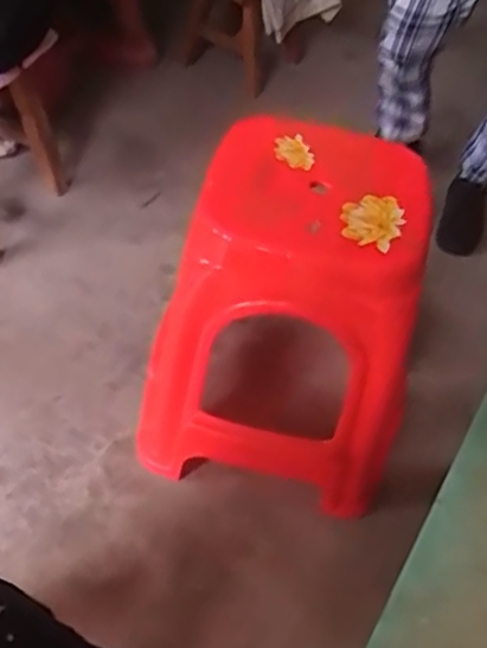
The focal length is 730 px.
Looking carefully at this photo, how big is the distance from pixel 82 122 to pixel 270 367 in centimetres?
96.2

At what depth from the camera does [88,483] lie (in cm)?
114.8

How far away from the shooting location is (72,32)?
1.955 m

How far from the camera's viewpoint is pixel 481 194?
162.9 cm

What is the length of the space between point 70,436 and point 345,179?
615mm

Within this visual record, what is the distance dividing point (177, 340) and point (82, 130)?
108.5 centimetres

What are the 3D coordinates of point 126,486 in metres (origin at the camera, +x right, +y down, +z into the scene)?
(-0.186, 0.256, 1.151)

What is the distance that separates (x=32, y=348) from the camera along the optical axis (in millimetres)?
1349

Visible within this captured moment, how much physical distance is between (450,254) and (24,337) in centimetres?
92.1

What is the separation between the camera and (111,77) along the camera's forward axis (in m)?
2.006

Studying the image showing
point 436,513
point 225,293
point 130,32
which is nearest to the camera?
point 436,513

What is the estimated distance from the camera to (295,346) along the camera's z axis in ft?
4.528

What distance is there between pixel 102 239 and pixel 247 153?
0.621 metres

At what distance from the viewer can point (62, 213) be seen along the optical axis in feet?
5.358

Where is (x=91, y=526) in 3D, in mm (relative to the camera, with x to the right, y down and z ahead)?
(-232, 308, 1110)

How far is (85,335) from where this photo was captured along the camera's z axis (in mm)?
1388

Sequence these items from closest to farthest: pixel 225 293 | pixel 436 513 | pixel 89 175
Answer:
pixel 436 513, pixel 225 293, pixel 89 175

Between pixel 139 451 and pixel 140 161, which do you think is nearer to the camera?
pixel 139 451

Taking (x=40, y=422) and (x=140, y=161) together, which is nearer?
(x=40, y=422)

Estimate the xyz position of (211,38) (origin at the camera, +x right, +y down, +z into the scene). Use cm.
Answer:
(-8.7, -76.5, 193.2)

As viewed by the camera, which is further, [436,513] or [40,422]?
[40,422]

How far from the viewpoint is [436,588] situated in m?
0.464

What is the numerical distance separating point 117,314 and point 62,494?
407mm
